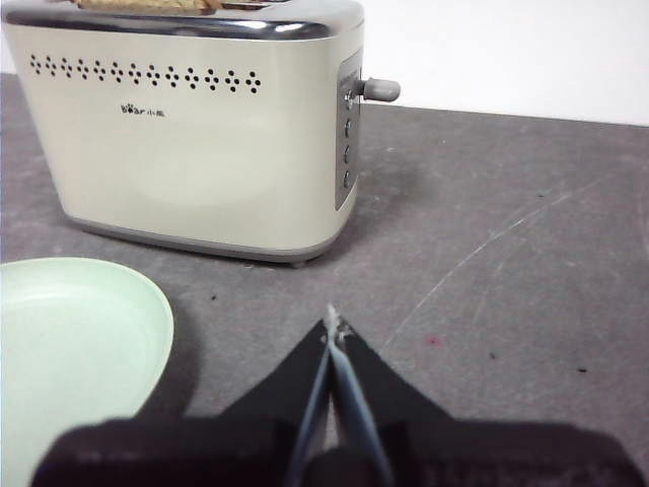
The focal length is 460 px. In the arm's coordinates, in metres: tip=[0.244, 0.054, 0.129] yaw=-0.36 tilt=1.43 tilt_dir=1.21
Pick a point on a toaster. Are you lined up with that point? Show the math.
Toaster: pixel (199, 131)
Where the gripper would land, going straight down: below the picture
Error right in the picture: about -0.088 m
Error up in the picture: about 0.198 m
Picture right, in the arm's axes = (cos(yaw), sin(yaw)) = (cos(-0.36), sin(-0.36)) = (0.936, -0.352)
Picture up, in the arm's axes = (-sin(yaw), cos(yaw)) = (0.352, 0.936)
Move = error right * picture right + error up * picture up = -0.088 * (0.936, -0.352) + 0.198 * (0.352, 0.936) = (-0.013, 0.216) m
Target = tip + move = (0.244, 0.054) + (-0.013, 0.216) = (0.231, 0.270) m
Distance to move = sqrt((-0.013)^2 + 0.216^2) = 0.216 m
Lined up (within 0.02 m)? 0.216 >= 0.02, so no
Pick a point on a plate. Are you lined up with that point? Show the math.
Plate: pixel (88, 324)
Where the gripper would land, going straight down: below the picture
Error right in the picture: about -0.153 m
Error up in the picture: about 0.129 m
Picture right, in the arm's axes = (cos(yaw), sin(yaw)) = (cos(-0.36), sin(-0.36)) = (0.936, -0.352)
Picture up, in the arm's axes = (-sin(yaw), cos(yaw)) = (0.352, 0.936)
Move = error right * picture right + error up * picture up = -0.153 * (0.936, -0.352) + 0.129 * (0.352, 0.936) = (-0.098, 0.175) m
Target = tip + move = (0.244, 0.054) + (-0.098, 0.175) = (0.146, 0.229) m
Distance to move = sqrt((-0.098)^2 + 0.175^2) = 0.201 m
Lined up (within 0.02 m)? 0.201 >= 0.02, so no
